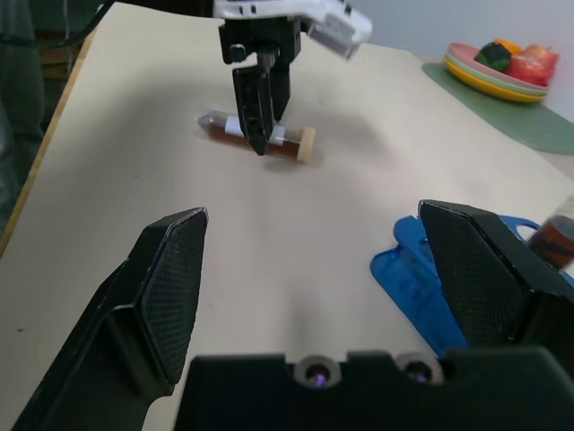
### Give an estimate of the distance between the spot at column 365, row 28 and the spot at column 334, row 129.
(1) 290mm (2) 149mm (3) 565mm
(2)

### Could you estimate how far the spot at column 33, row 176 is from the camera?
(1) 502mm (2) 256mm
(2)

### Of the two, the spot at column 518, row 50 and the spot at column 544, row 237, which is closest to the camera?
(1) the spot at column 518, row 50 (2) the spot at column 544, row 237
(2)

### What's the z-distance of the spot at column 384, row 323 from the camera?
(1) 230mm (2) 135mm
(1)

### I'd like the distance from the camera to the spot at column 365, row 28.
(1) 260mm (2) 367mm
(1)

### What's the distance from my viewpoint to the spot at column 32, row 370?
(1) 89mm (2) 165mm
(2)

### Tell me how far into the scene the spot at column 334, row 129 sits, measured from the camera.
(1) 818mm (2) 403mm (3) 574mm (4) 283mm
(2)

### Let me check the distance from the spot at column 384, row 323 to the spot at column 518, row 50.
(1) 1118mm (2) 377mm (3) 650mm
(3)

